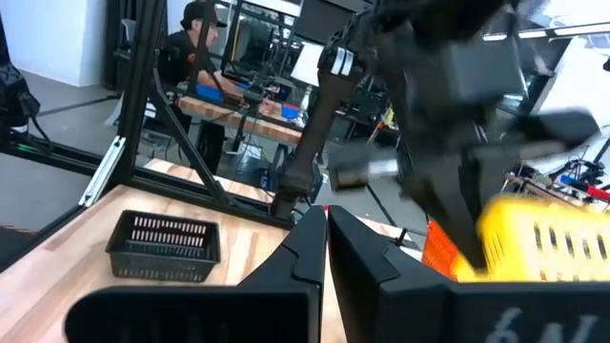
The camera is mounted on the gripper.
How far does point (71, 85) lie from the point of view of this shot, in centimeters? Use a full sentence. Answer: Measured from the camera, point (71, 85) is 378.2 centimeters away.
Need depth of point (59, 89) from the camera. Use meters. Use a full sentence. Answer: Relative to the camera, point (59, 89) sits at a depth of 3.578 meters.
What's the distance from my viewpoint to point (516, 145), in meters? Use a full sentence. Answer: The distance from the camera to point (516, 145) is 0.209 meters.
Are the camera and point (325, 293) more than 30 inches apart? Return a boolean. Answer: False
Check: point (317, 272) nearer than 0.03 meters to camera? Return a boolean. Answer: False
